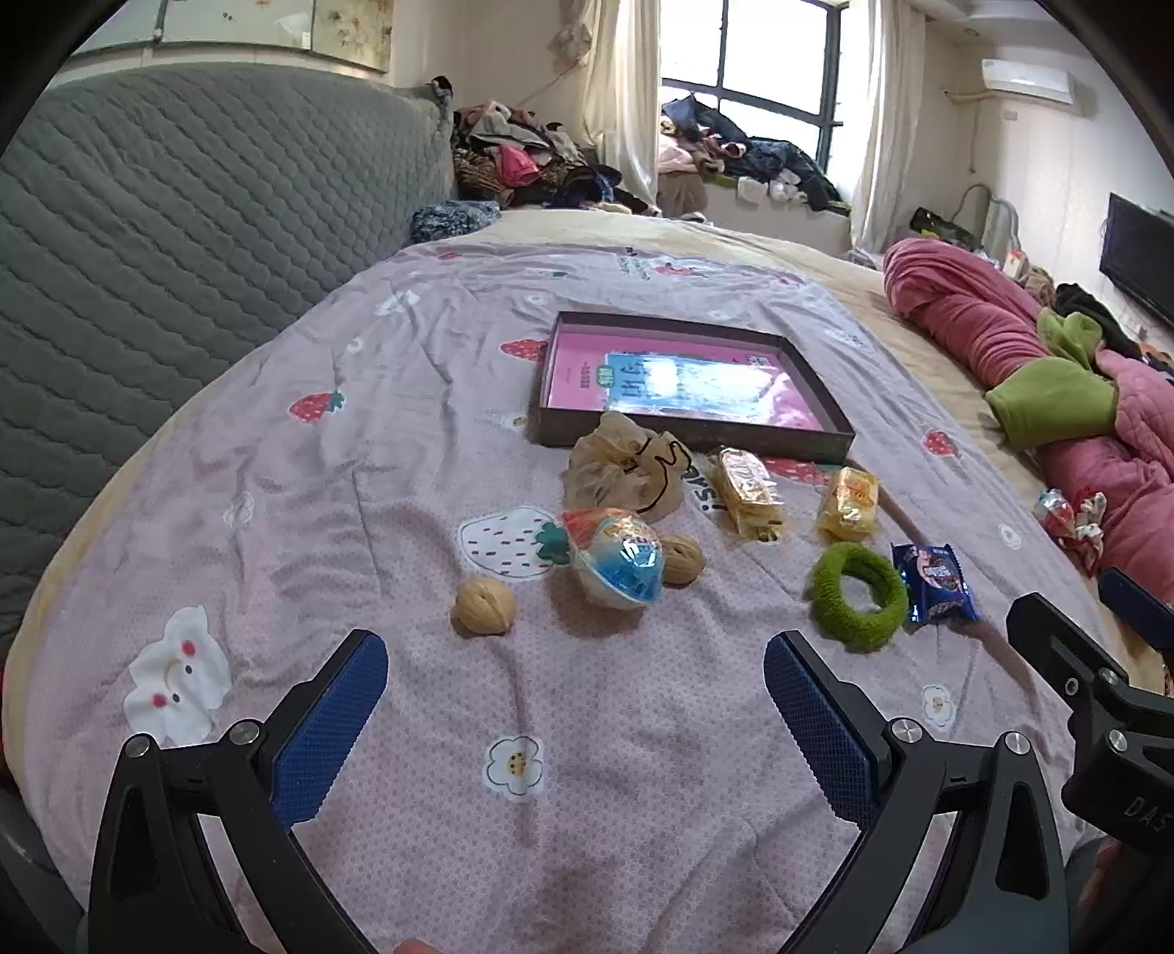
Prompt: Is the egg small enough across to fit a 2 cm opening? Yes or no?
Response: No.

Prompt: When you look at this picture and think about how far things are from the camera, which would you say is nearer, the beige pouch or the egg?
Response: Should be the egg.

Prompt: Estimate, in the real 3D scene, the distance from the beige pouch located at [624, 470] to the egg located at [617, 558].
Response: They're about 9.8 cm apart.

